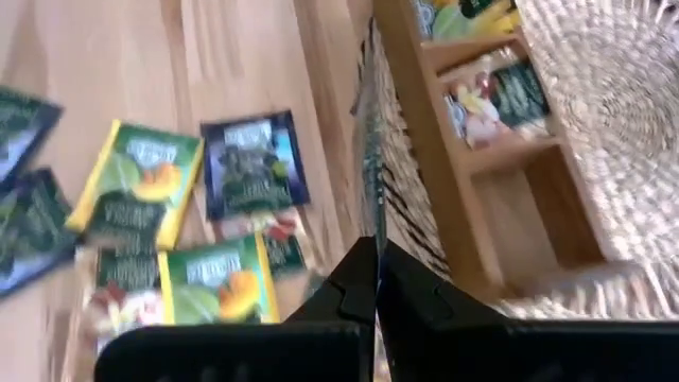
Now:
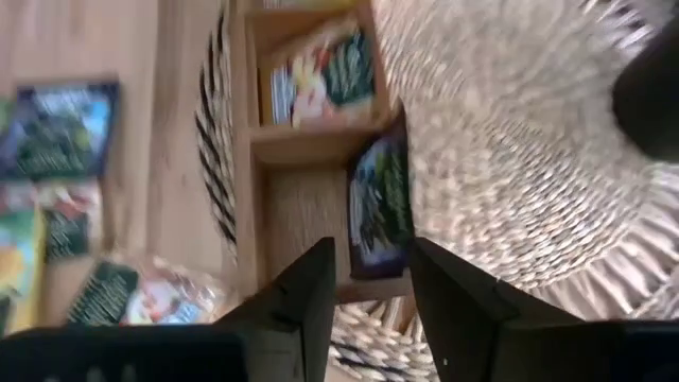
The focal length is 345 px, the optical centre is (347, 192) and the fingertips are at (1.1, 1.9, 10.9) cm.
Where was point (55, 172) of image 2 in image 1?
[263, 200]
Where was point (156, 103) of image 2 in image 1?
[322, 128]
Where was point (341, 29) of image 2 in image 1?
[500, 58]
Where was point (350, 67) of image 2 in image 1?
[518, 92]
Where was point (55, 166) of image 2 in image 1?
[262, 195]
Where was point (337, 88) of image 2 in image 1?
[509, 110]
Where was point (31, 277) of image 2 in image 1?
[266, 294]
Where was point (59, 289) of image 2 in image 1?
[285, 303]
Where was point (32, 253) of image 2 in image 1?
[262, 273]
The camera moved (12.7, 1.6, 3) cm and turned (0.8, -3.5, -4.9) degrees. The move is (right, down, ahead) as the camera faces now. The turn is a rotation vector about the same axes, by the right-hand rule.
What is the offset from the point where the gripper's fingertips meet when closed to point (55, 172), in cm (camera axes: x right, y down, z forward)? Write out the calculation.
Same point in image 1: (263, 200)
Lens distortion: small
Without the rotation = (263, 200) rotated by (-0.8, 3.5, 4.9) degrees = (284, 198)
Shift in x = 284 − 55 = 229 px
Pixels from centre = 284 − 347 = -63 px
Depth = (focal length × move right − pixels from centre × move ahead) ÷ shift = (345 × 12.7 − (-63) × 3) ÷ 229 = (4381.5 − (-189)) ÷ 229 = 4570.5 ÷ 229 = 20.0 cm
Right of the camera ≈ -17.2 cm
Down from the camera ≈ -1.2 cm
Offset = (right, down, depth) − fingertips = (-17.2, -1.2, 20.0) − (1.1, 1.9, 10.9) = (-18.3, -3.1, 9.1) cm
Between the fingers? no
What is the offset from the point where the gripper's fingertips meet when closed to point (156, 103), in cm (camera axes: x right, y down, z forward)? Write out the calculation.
Same point in image 1: (322, 128)
Lens distortion: small
Without the rotation = (322, 128) rotated by (-0.8, 3.5, 4.9) degrees = (348, 132)
Shift in x = 348 − 156 = 192 px
Pixels from centre = 348 − 347 = 1 px
Depth = (focal length × move right − pixels from centre × move ahead) ÷ shift = (345 × 12.7 − 1 × 3) ÷ 192 = (4381.5 − 3) ÷ 192 = 4378.5 ÷ 192 = 22.8 cm
Right of the camera = (x − centre x) × depth ÷ focal length = (156 − 347) × 22.8 ÷ 345 = -12.6 cm
Down from the camera = (y − centre y) × depth ÷ focal length = (103 − 192) × 22.8 ÷ 345 = -5.9 cm
Offset = (right, down, depth) − fingertips = (-12.6, -5.9, 22.8) − (1.1, 1.9, 10.9) = (-13.7, -7.8, 11.9) cm
Between the fingers? no
